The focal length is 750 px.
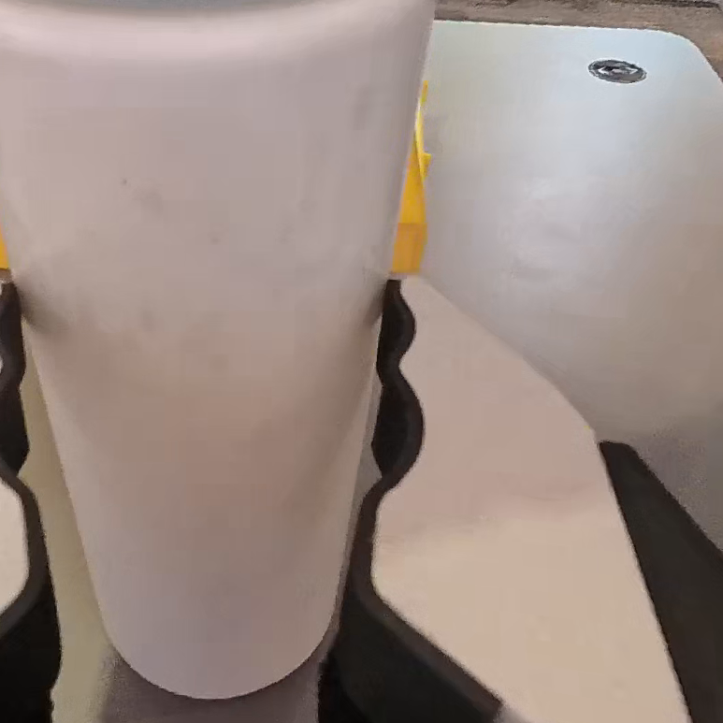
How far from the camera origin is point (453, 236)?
383 mm

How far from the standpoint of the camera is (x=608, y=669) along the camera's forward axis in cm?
7.1

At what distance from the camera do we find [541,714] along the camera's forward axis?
0.067 metres

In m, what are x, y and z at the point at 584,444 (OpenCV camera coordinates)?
(0.025, 0.009, 0.097)

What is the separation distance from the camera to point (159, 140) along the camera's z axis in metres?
0.087

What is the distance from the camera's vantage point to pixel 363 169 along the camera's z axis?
0.105 m

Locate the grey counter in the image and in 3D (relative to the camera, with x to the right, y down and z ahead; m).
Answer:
(604, 224), at (0.113, -0.069, 0.405)

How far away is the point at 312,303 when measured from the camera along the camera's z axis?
0.377 feet

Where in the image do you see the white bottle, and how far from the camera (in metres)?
(201, 273), 0.102 metres

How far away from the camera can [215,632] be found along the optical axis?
0.174m

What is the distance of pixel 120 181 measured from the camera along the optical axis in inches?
3.57
